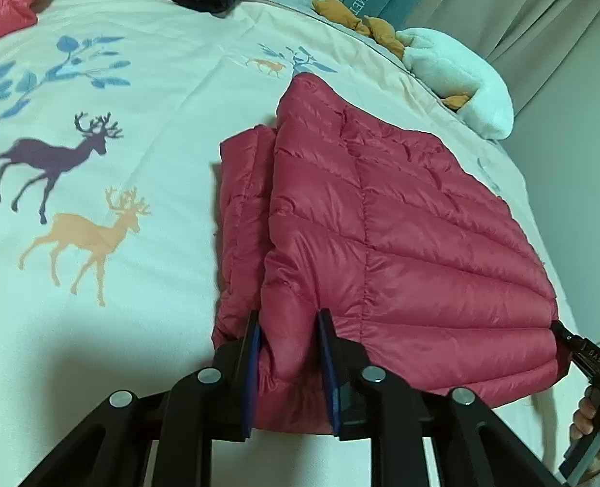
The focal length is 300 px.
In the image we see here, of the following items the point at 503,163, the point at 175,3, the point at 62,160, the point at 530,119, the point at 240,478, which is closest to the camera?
the point at 240,478

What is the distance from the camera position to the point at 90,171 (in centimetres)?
15.3

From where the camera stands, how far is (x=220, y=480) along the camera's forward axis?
9.7 centimetres

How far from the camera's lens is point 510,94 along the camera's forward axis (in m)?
1.196

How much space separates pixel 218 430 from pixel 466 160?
2.564ft

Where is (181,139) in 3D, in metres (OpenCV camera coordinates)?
(-0.093, -0.082, 0.211)

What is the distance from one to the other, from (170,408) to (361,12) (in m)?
1.532

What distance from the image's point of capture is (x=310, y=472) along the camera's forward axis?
11.6cm

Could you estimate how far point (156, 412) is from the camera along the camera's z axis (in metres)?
0.065

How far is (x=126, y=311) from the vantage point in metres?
0.122

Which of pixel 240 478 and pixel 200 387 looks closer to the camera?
pixel 200 387

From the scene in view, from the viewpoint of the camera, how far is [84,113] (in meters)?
0.177

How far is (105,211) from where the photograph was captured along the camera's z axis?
0.475ft

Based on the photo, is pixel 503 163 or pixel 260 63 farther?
pixel 503 163

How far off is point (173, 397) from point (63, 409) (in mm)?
76

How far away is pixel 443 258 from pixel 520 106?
1.789 metres

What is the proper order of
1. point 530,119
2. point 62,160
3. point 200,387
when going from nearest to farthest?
point 200,387
point 62,160
point 530,119

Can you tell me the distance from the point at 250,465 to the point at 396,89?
2.468 feet

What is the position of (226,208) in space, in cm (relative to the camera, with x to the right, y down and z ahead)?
(-4.1, -2.0, 16.3)

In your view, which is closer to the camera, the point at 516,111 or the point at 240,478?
the point at 240,478

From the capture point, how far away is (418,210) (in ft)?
0.563

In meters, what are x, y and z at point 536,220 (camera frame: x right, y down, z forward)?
(1.136, -0.108, 1.089)

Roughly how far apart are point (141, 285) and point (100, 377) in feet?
0.171
